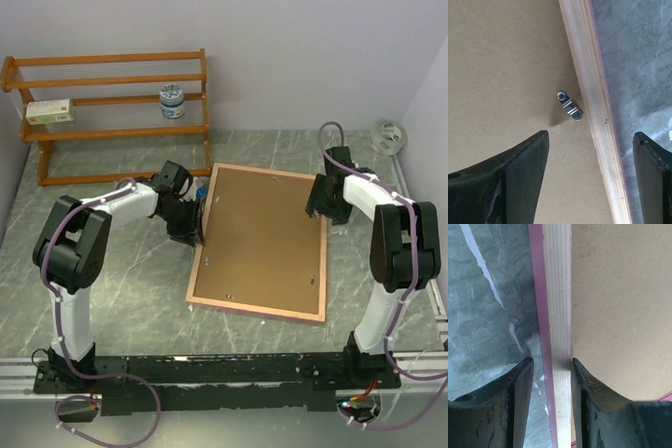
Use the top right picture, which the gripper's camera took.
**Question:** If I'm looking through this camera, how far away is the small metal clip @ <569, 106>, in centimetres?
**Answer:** 16.0 cm.

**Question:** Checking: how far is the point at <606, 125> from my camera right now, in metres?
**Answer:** 0.155 m.

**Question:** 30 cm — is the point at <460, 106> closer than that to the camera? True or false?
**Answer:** True.

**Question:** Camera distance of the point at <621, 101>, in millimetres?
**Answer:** 156 mm.

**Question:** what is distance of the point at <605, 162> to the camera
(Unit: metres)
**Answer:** 0.168 m.

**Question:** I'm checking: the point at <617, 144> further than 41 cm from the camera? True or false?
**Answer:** False.

